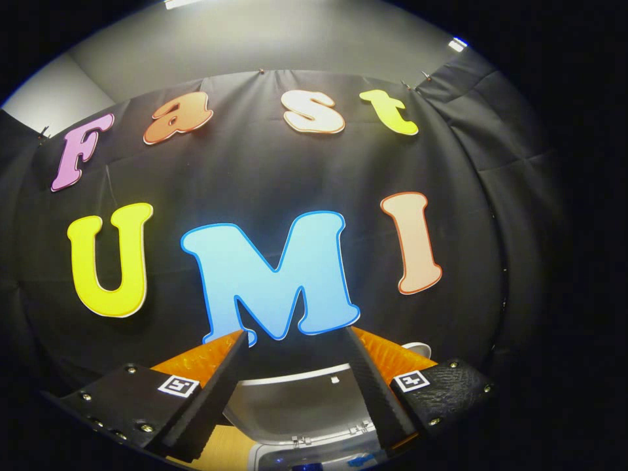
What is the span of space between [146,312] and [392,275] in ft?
1.846

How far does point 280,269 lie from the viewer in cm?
39.1

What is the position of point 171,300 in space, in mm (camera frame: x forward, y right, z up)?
(327, -285, -148)

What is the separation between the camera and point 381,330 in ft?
1.385

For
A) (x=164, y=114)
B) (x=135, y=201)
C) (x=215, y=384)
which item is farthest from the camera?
(x=164, y=114)

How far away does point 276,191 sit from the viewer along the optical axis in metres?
0.428

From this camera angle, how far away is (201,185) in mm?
394

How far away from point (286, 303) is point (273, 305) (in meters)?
0.024

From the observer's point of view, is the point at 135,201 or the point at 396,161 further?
the point at 396,161

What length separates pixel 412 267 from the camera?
46.9cm

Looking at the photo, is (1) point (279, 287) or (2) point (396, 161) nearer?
(1) point (279, 287)

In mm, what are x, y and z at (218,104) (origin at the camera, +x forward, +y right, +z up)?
(445, -268, 442)

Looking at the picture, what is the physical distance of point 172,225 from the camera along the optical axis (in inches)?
14.20

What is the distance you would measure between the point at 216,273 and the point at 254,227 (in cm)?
12.7

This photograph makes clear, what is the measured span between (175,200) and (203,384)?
432 millimetres

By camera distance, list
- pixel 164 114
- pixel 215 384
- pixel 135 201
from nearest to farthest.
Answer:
pixel 215 384 → pixel 135 201 → pixel 164 114

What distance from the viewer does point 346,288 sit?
0.415 metres

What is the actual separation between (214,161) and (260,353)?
48.5cm

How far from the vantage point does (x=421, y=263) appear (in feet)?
1.569

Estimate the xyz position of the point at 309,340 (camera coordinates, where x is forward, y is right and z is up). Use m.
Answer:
(0.378, -0.005, -0.244)

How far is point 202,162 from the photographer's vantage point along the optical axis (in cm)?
40.5

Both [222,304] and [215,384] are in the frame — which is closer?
[215,384]

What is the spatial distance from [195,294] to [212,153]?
0.361m
